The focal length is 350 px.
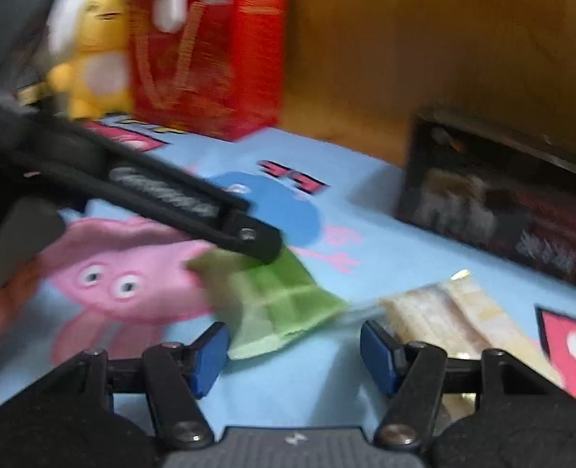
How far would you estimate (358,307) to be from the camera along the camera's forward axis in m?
0.187

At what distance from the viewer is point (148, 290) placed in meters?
0.191

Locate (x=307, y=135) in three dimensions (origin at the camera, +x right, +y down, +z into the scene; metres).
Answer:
(0.025, -0.129, 0.450)

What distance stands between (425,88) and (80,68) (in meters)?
0.483

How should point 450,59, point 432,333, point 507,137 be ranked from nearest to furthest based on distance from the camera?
point 432,333
point 507,137
point 450,59

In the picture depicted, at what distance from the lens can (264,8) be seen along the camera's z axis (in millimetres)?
355

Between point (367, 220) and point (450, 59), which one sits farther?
point (450, 59)

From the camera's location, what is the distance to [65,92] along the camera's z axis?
0.457 metres

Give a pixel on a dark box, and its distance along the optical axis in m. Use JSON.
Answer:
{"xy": [521, 210], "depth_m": 0.212}

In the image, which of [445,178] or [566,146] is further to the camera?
[566,146]

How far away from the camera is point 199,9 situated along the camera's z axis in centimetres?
33.7

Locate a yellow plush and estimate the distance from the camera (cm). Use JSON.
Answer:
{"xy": [97, 53], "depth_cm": 42.1}

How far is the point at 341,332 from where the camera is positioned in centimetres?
17.2

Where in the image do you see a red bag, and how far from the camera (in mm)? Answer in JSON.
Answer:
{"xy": [211, 58], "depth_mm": 367}

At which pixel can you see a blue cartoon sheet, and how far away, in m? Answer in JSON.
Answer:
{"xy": [364, 244], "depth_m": 0.239}

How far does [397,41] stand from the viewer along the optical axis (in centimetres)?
34.8

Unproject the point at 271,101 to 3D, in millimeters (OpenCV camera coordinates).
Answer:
(-22, -172, 440)

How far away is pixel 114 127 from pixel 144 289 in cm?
36.3

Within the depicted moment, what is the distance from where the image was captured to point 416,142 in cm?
23.8

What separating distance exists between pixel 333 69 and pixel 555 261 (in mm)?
336

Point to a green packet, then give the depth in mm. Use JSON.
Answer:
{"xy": [279, 306], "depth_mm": 152}

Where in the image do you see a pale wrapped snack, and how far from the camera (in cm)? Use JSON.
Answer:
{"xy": [454, 315], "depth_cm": 12.9}

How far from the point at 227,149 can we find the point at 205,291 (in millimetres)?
223
